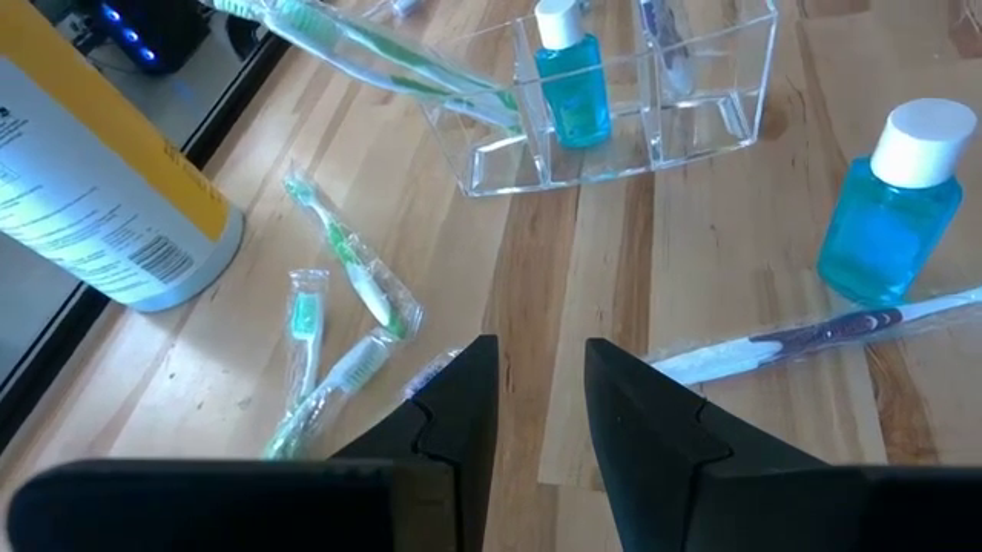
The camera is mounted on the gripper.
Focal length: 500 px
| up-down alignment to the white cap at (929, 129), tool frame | 5 cm up. |
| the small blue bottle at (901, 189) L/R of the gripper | Right. |
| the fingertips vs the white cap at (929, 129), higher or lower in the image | Lower. |
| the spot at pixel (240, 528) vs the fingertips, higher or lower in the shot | Lower. |
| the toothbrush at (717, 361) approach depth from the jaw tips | 11 cm. |
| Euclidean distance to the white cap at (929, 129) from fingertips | 16 cm. |
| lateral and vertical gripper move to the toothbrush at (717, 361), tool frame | 9 cm to the right and 6 cm down. |
